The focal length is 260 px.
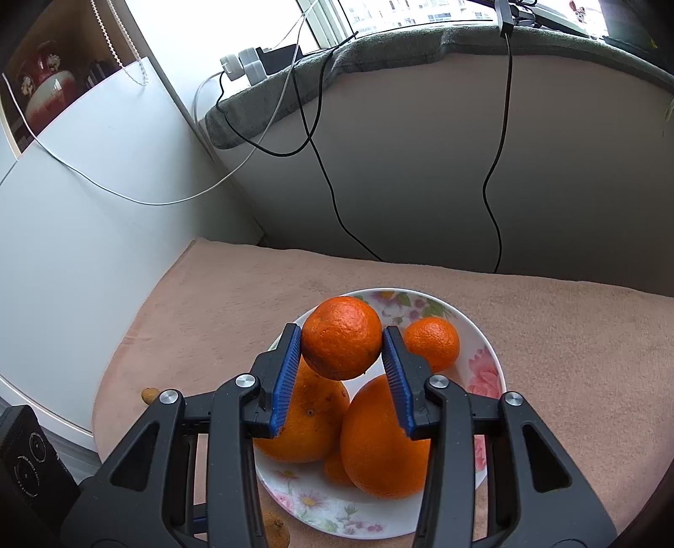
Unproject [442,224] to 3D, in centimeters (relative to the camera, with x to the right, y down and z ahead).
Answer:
(14.7, -6.0, 34.6)

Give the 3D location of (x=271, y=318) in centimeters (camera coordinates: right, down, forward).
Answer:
(-7.0, 5.3, 25.9)

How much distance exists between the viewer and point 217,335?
0.901 ft

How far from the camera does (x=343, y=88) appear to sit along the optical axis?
251 millimetres

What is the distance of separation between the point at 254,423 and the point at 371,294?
0.472 feet

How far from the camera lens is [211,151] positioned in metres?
0.444

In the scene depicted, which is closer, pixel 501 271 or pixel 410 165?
pixel 410 165

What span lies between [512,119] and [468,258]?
0.229 meters

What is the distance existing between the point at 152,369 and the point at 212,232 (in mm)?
312

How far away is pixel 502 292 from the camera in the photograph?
183 mm

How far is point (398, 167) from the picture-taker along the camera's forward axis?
0.308 m

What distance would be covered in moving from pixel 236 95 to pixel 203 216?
254 mm

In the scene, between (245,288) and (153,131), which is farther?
(153,131)

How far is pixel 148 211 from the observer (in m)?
0.369

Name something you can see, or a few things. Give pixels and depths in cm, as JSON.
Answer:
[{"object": "mandarin", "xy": [341, 337], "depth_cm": 10.5}, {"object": "flowered white plate", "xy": [480, 340], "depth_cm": 14.0}]

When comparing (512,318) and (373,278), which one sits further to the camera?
(373,278)

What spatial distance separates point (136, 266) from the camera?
0.362 meters

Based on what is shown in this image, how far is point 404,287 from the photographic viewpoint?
0.227 meters
